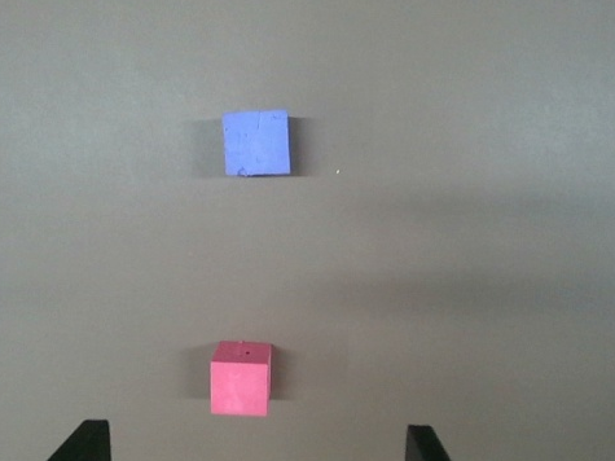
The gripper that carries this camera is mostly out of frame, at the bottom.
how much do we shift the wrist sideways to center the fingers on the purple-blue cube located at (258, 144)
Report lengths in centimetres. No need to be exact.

2 to the left

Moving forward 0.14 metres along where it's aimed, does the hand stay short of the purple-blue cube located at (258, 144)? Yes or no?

yes

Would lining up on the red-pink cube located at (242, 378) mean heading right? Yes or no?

no

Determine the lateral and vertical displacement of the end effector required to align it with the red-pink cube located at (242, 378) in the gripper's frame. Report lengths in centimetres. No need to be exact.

4 to the left / 9 down

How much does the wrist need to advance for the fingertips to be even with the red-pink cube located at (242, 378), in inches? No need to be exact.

14

